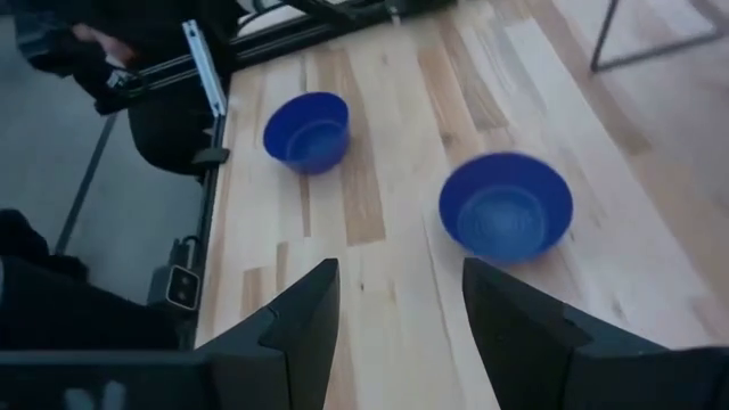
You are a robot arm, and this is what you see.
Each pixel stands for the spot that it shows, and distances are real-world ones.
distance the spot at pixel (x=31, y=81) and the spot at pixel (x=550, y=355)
about 3.90 metres

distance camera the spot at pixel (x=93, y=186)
about 1.96 metres

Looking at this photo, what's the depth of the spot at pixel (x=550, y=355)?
about 0.06 metres

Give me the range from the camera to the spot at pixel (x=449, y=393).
about 0.31 metres

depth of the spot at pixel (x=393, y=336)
about 0.35 metres

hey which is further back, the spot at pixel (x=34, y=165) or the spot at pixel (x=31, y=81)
the spot at pixel (x=31, y=81)

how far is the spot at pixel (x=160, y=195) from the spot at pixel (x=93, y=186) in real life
about 0.49 metres

